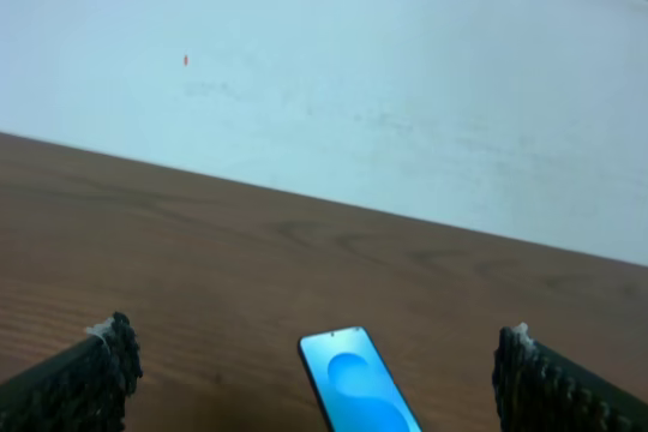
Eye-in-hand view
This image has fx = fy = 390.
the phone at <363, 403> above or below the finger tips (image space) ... below
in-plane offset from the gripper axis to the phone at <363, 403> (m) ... right 0.038 and down 0.221
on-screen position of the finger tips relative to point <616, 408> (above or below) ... above
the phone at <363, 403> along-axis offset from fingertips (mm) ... 160
